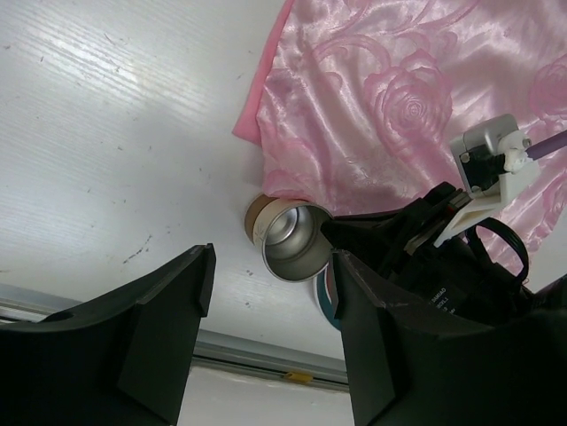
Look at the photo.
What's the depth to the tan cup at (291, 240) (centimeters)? 37.6 centimeters.
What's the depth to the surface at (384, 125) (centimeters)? 40.3 centimeters.
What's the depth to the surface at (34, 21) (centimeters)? 27.7 centimeters.
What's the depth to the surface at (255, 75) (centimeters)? 34.2 centimeters.
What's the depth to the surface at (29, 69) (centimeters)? 28.5 centimeters.
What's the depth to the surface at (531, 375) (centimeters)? 3.5 centimeters.
